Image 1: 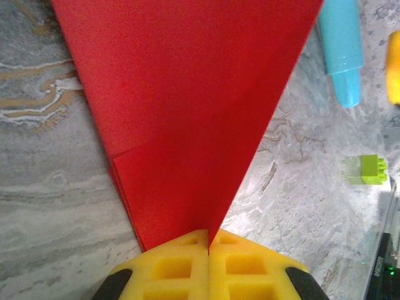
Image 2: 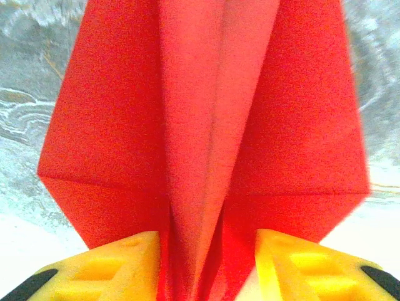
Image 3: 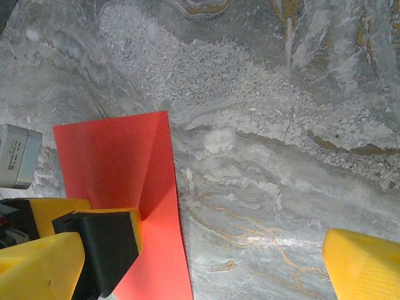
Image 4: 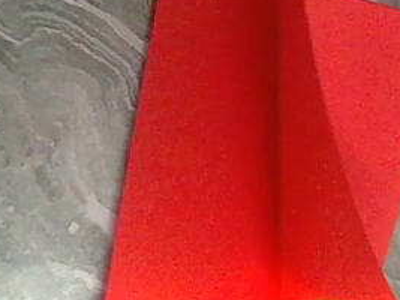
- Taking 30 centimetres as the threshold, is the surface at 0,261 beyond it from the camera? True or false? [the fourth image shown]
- False.
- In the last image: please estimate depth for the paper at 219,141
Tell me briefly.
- 14.9 centimetres.
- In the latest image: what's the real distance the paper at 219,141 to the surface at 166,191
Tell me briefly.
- 1.8 centimetres
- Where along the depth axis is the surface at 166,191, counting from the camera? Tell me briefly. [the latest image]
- It's about 14.8 centimetres away.
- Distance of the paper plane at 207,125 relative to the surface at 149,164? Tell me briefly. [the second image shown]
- Around 2.7 centimetres, point to point.
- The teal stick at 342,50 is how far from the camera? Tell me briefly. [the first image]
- 22.3 centimetres from the camera.
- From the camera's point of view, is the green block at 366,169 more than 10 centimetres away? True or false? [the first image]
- True.
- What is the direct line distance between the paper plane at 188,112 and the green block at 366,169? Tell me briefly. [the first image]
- Looks like 32.5 centimetres.
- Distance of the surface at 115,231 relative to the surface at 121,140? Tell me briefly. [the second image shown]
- Somewhere around 3.4 centimetres.
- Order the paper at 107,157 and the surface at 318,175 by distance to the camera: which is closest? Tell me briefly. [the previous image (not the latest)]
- It looks like the surface at 318,175 is nearer.
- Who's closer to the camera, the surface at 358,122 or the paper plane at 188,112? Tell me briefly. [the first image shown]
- The paper plane at 188,112 is closest.
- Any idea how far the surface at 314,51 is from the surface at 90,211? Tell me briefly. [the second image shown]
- roughly 10.4 centimetres
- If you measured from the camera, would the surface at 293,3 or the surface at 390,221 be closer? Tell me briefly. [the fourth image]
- The surface at 293,3 is closer to the camera.
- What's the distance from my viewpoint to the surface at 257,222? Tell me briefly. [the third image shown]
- The camera is 15.3 centimetres from the surface at 257,222.
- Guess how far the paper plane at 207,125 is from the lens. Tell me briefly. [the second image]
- The camera is 8.8 centimetres from the paper plane at 207,125.
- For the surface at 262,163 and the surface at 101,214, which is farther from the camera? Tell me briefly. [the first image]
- I'd go with the surface at 262,163.
